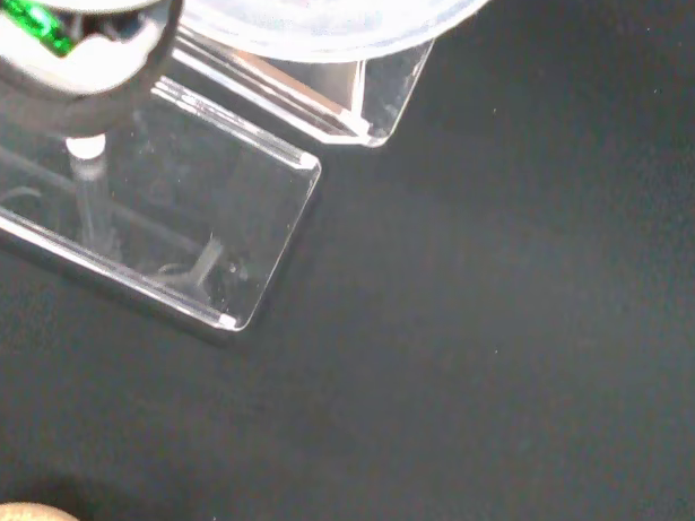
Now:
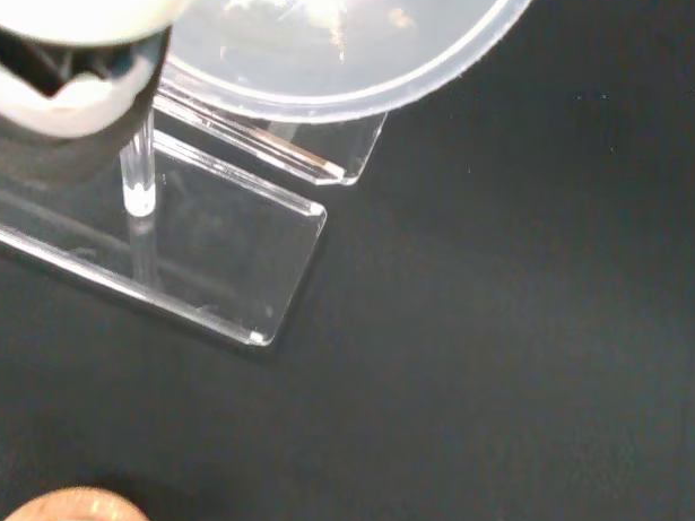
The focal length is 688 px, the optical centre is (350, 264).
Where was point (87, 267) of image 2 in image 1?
[20, 224]
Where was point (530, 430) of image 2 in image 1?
[547, 433]
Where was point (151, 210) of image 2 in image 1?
[101, 152]
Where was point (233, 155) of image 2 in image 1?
[211, 89]
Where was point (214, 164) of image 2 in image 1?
[182, 95]
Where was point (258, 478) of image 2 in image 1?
[227, 491]
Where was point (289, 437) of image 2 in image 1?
[267, 441]
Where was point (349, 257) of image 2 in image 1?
[346, 221]
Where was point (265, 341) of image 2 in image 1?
[237, 326]
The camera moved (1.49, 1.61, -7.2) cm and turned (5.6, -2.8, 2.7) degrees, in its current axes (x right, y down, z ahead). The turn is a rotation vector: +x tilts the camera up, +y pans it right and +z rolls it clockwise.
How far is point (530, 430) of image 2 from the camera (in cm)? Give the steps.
Same point in image 1: (547, 433)
Lens distortion: small
With the camera's turn undone = (547, 433) rotated by (-5.6, 2.8, -2.7) degrees = (600, 499)
Parallax in x = 600 - 530 = 70 px
Pixels from centre = 600 - 350 = 250 px
Depth = (focal length × move right - pixels from centre × move ahead) / parallax = (688 × 1.49 - 250 × (-7.2)) / 70 = (1025.12 - (-1800)) / 70 = 2825.12 / 70 = 40.4 cm
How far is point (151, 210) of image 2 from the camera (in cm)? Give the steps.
Same point in image 1: (101, 152)
Lens distortion: small
With the camera's turn undone = (101, 152) rotated by (-5.6, 2.8, -2.7) degrees = (137, 232)
Parallax in y = 232 - 210 = 22 px
Pixels from centre = 232 - 264 = -32 px
Depth = (focal length × move down - pixels from centre × move ahead) / parallax = (688 × 1.61 - (-32) × (-7.2)) / 22 = (1107.68 - 230.4) / 22 = 877.28 / 22 = 39.9 cm
